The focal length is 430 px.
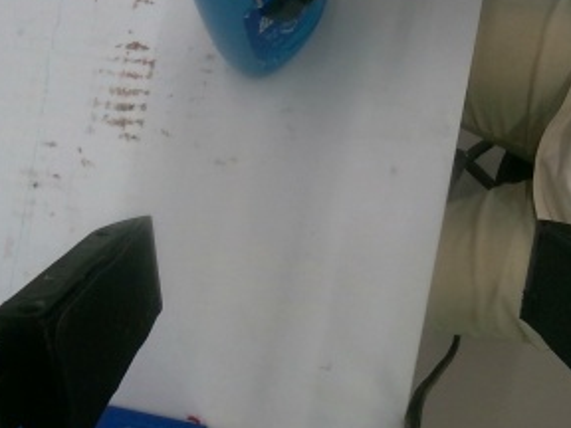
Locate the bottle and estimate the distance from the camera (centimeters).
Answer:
[258, 18], 22.1 centimeters

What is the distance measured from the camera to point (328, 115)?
1.002 feet

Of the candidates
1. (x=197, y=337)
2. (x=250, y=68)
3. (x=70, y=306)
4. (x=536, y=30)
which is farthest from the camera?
(x=536, y=30)

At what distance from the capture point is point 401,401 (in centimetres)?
30.0

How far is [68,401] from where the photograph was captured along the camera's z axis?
6.4 centimetres

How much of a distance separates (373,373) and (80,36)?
32.4 cm

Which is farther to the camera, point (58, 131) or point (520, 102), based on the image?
point (520, 102)

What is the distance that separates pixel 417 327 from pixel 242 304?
12.4 centimetres

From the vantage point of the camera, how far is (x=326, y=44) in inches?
12.05

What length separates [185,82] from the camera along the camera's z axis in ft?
1.026

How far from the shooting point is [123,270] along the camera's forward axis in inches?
3.16

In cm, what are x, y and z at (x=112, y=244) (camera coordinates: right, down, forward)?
(-3.2, 0.6, 8.0)

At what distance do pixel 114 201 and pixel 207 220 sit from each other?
7.0 cm

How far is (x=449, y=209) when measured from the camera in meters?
0.465

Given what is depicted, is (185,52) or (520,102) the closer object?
(185,52)

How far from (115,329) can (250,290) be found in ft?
0.766

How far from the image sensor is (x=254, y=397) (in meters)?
0.308

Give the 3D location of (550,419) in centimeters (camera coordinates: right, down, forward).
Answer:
(58.4, 45.4, 93.2)
